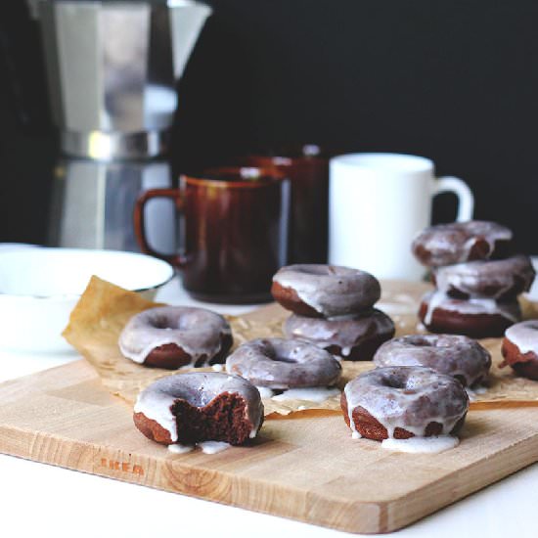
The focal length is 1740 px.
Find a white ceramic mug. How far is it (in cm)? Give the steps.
Pixel: (384, 210)
Edges: (329, 256), (434, 169)
Apparent size = sqrt((434 - 329)^2 + (256 - 169)^2) = 136 px
Actual size ≈ 10.6 cm
Depth = focal length * actual size / apparent size = 1740 * 10.6 / 136 = 135.6 cm
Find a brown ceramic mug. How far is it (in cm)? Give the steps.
Pixel: (228, 231)
Edges: (206, 299), (246, 168)
Apparent size = sqrt((246 - 206)^2 + (299 - 168)^2) = 137 px
Actual size ≈ 10.2 cm
Depth = focal length * actual size / apparent size = 1740 * 10.2 / 137 = 129.5 cm
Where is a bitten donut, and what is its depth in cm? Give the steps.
Pixel: (199, 409)
Edges: (134, 410), (262, 408)
Apparent size = sqrt((262 - 134)^2 + (410 - 408)^2) = 128 px
Actual size ≈ 7.2 cm
Depth = focal length * actual size / apparent size = 1740 * 7.2 / 128 = 97.9 cm
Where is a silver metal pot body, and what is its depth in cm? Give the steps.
Pixel: (110, 205)
Edges: (53, 202), (174, 208)
Apparent size = sqrt((174 - 53)^2 + (208 - 202)^2) = 121 px
Actual size ≈ 9.7 cm
Depth = focal length * actual size / apparent size = 1740 * 9.7 / 121 = 139.5 cm
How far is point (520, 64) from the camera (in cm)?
142.7
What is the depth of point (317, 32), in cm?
146.5
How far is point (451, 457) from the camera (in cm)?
96.8
